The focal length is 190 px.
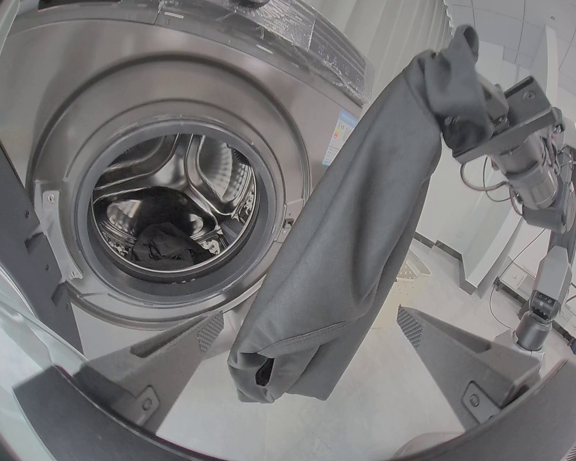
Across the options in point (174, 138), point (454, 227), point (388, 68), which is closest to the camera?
point (174, 138)

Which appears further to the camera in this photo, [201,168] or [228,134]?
[201,168]

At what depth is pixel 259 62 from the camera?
0.178 metres

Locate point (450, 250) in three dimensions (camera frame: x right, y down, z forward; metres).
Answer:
(2.171, 0.304, 1.950)

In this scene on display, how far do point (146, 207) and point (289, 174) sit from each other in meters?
0.444

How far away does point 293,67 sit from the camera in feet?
0.657

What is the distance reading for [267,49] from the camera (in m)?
0.169

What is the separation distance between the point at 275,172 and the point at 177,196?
0.365m

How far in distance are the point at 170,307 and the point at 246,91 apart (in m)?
0.392

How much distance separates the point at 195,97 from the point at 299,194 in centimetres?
24.1

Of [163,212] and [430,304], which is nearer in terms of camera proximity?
[163,212]

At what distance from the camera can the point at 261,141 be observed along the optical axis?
0.842ft

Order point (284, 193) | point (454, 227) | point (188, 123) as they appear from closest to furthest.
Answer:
point (188, 123), point (284, 193), point (454, 227)

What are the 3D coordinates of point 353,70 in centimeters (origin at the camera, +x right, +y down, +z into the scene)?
(11.0, -28.3, 24.7)

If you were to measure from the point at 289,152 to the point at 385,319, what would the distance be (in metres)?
0.797

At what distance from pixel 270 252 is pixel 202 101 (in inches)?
11.92

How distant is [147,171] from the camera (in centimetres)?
40.5

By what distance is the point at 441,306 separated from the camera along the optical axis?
0.981 m

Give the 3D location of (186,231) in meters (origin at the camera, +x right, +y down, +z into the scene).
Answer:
(-0.335, 0.006, 0.580)

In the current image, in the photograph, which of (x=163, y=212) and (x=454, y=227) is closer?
(x=163, y=212)

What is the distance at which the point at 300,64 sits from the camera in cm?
20.2

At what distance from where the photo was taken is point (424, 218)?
206.0 centimetres

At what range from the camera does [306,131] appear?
28.1cm
